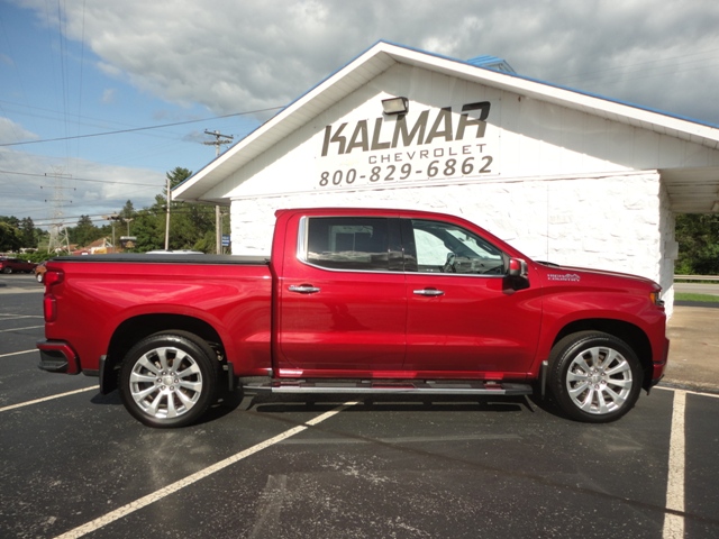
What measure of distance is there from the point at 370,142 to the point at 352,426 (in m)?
7.85

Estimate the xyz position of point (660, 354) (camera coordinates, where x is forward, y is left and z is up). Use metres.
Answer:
(4.52, -2.73, -0.77)

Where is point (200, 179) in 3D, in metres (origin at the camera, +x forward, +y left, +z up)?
(12.58, 4.01, 2.28)

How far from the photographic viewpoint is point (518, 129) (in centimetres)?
941

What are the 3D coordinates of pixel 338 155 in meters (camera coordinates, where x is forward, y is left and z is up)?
(11.43, 0.48, 2.61)

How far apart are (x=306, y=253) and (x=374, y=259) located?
618 mm

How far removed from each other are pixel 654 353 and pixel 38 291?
25.8 m

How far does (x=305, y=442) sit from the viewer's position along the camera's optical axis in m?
4.11

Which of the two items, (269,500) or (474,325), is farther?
(474,325)

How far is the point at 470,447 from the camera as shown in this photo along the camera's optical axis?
4.02 m

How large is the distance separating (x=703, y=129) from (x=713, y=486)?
5931 mm

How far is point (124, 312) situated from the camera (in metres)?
4.28

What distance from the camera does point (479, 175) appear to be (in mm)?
9789

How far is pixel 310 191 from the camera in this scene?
11727mm

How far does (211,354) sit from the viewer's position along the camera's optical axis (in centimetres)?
434

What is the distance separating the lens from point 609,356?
177 inches

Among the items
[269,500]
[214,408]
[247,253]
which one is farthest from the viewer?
[247,253]

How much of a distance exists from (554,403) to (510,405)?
47 cm

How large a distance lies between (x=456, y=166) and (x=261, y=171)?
4978 millimetres

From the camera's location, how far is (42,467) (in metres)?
3.64

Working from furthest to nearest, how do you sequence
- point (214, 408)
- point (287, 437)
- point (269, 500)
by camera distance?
point (214, 408), point (287, 437), point (269, 500)
